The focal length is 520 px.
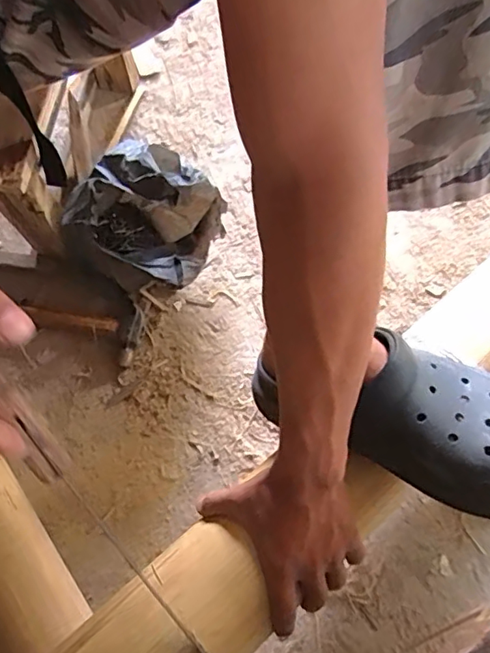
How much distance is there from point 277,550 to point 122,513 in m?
0.269

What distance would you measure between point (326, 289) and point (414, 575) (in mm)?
475

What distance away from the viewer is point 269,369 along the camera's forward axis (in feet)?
1.605

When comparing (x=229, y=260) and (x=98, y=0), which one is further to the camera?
(x=229, y=260)

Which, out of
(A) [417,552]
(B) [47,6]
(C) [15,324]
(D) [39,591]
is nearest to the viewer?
(C) [15,324]

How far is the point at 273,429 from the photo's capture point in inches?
25.84

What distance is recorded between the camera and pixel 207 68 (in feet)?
2.608

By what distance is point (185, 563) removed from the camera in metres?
0.443

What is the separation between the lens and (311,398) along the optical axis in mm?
346

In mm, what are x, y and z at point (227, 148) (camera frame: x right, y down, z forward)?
(-26, -257, 758)

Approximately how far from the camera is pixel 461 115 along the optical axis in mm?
297

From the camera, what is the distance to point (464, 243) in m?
0.731

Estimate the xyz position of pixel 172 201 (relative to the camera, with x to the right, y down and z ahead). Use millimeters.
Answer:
(-78, -134, 561)

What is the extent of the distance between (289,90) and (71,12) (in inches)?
9.38

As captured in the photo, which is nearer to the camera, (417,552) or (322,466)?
(322,466)

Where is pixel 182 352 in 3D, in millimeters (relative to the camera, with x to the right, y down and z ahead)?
(-81, 33, 679)

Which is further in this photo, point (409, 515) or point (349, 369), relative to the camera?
point (409, 515)

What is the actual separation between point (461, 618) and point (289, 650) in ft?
0.646

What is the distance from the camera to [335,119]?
23.3cm

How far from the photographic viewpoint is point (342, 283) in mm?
285

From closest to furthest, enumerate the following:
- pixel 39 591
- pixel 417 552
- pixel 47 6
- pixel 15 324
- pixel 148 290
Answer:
pixel 15 324
pixel 47 6
pixel 39 591
pixel 417 552
pixel 148 290

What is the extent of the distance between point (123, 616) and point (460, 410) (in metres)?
0.320

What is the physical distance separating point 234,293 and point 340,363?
15.34 inches
